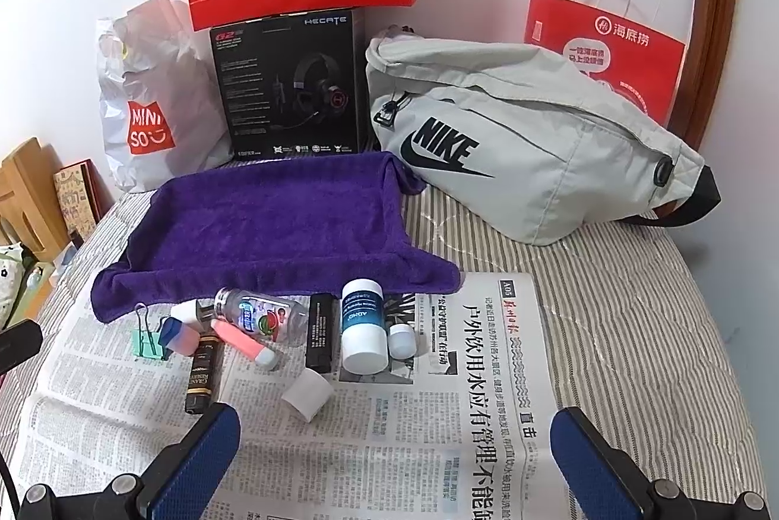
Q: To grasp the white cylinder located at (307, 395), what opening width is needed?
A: about 1.1 in
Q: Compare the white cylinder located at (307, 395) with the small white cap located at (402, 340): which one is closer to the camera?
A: the white cylinder
